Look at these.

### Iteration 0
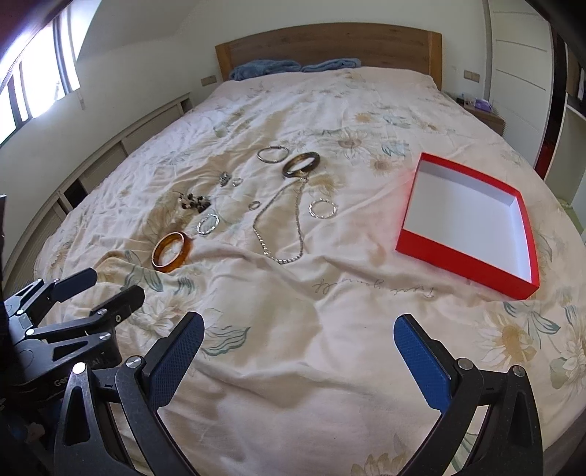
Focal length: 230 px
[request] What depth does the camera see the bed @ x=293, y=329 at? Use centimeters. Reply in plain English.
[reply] I'd estimate 21.3 cm.
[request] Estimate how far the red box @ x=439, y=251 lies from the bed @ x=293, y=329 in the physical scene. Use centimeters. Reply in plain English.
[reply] Roughly 17.7 cm in a straight line.
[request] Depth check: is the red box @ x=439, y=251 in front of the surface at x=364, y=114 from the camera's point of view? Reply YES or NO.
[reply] YES.
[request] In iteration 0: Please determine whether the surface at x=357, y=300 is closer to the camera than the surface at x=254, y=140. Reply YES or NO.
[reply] YES.

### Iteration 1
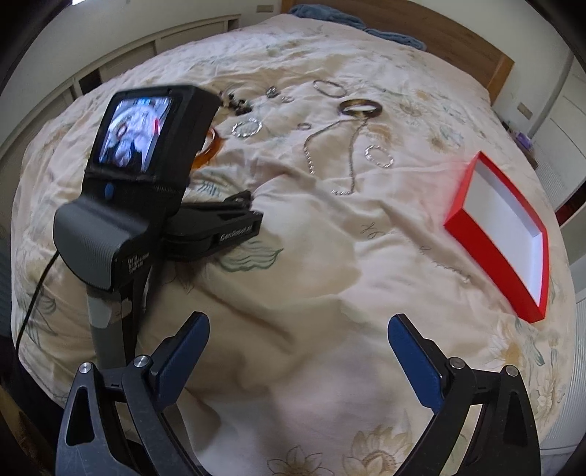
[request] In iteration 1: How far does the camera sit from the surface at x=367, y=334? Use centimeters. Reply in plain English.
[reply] Estimated at 14.4 cm.
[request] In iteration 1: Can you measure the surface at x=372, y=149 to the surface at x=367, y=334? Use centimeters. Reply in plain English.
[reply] roughly 23.8 cm

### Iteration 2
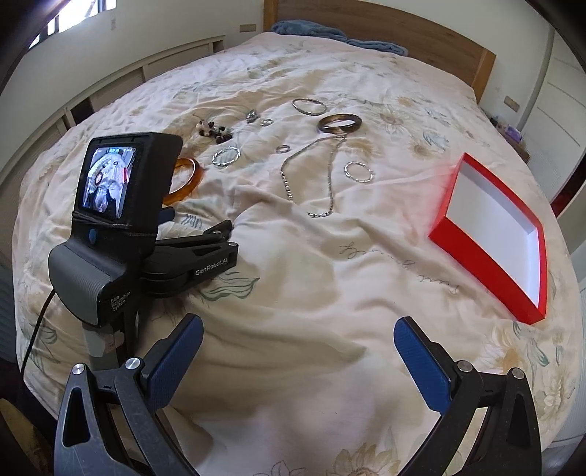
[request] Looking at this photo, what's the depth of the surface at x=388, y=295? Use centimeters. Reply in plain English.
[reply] Estimated at 17.9 cm.
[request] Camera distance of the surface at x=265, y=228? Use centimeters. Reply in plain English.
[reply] Close to 21.4 cm.
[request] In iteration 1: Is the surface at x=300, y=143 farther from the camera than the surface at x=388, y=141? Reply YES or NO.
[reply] NO.
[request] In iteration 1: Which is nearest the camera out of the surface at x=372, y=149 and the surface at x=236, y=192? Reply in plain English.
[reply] The surface at x=236, y=192 is closest.
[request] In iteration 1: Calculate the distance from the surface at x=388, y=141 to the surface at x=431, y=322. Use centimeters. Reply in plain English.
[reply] They're about 26.0 cm apart.
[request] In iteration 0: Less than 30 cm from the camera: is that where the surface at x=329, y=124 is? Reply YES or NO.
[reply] NO.
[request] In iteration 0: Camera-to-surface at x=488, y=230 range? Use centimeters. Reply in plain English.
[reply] The depth is 25.1 cm.
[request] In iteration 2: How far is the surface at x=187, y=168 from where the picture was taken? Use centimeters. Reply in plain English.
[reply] I'd say 27.1 cm.
